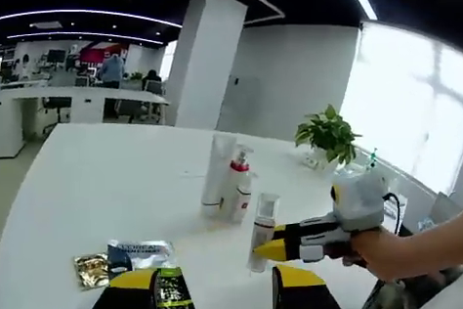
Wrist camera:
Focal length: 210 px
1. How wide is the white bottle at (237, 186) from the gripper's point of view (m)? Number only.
0.054
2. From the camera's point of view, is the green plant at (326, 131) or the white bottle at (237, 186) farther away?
green plant
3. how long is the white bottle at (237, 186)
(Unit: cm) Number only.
16.8
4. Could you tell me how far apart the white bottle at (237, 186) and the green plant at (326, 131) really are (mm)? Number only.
812
